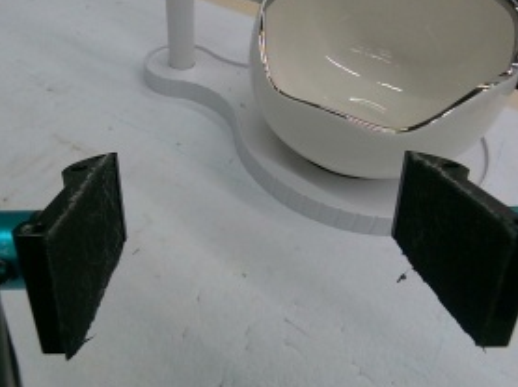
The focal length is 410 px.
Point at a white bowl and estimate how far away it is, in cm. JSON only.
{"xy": [388, 54], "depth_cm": 25.9}
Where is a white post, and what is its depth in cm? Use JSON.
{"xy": [181, 10], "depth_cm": 28.0}
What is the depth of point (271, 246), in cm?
21.9
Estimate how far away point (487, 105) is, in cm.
17.7
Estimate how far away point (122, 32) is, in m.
0.372
